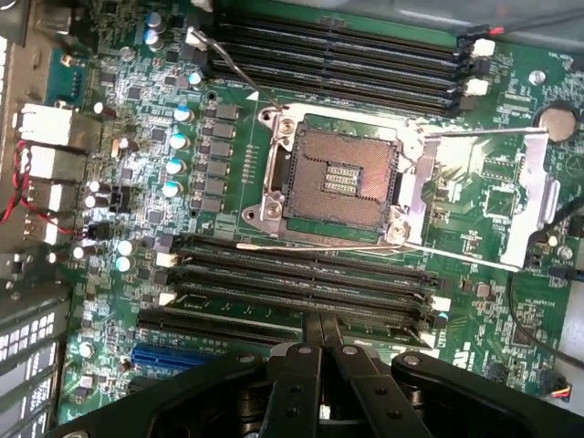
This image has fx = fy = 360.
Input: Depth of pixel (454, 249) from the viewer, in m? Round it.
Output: 0.21 m, roughly.
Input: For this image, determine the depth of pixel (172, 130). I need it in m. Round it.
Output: The depth is 0.20 m.
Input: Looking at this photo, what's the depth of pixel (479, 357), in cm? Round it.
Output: It's roughly 21 cm from the lens.
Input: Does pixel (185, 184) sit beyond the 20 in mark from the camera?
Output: Nope
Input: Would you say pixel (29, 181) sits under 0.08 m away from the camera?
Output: Nope
